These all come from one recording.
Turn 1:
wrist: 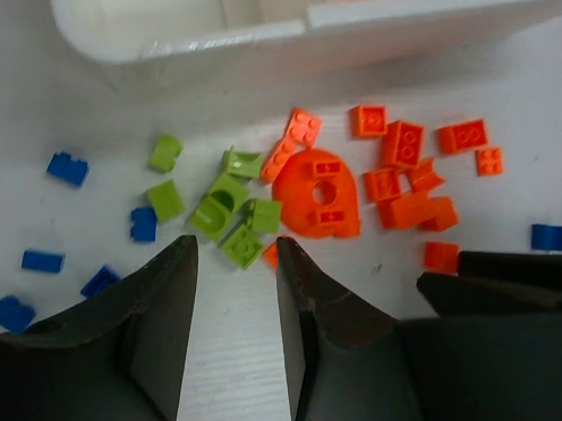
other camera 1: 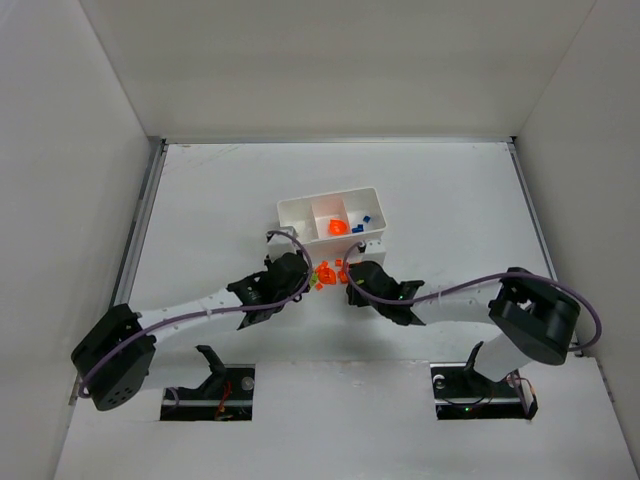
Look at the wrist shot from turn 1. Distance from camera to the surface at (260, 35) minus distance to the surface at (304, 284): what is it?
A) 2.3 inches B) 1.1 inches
B)
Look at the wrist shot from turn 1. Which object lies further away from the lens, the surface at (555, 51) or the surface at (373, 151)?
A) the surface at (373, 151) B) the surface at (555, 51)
B)
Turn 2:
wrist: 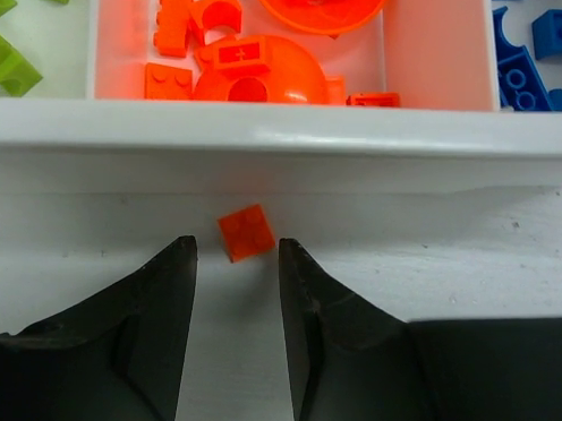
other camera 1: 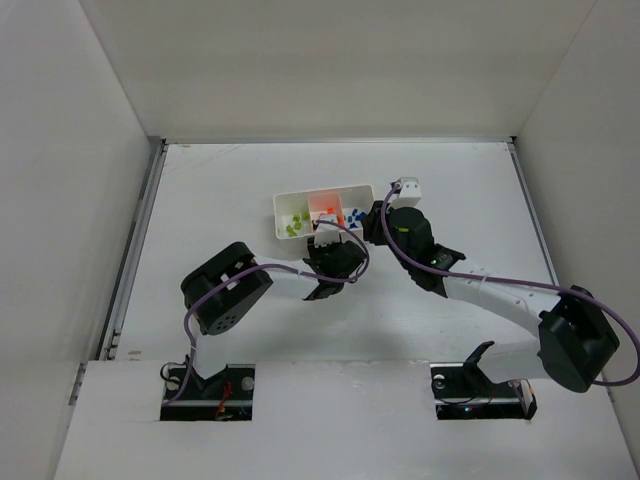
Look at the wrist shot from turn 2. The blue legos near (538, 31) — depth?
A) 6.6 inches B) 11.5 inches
A)
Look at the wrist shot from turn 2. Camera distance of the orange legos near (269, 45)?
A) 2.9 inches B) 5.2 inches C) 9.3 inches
B)
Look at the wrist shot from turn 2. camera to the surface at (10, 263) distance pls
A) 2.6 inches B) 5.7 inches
B)
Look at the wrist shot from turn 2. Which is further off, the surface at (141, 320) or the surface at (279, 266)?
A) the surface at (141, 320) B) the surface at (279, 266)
B)
